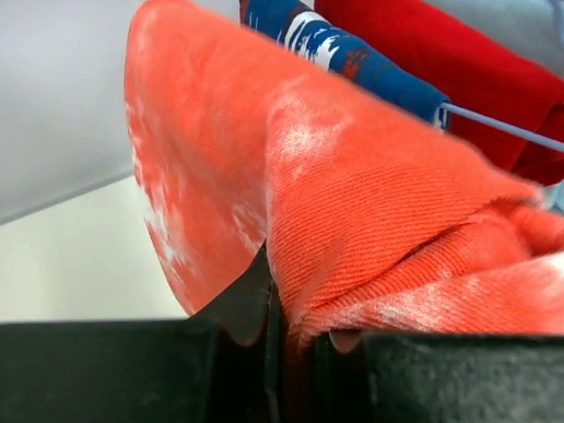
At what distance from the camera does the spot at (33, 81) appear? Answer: 518 millimeters
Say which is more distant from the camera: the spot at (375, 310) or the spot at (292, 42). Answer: the spot at (292, 42)
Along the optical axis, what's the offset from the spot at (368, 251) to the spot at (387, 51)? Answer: 259 millimeters
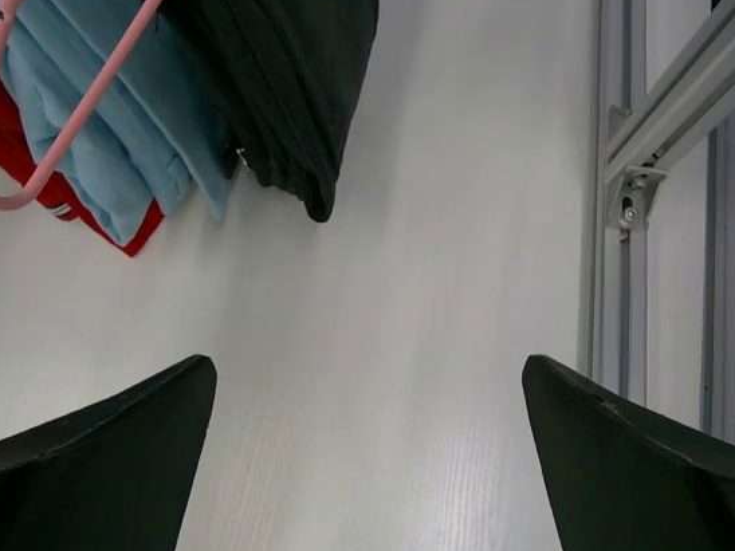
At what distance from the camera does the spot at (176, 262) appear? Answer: 481 millimeters
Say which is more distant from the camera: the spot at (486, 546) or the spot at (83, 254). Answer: the spot at (83, 254)
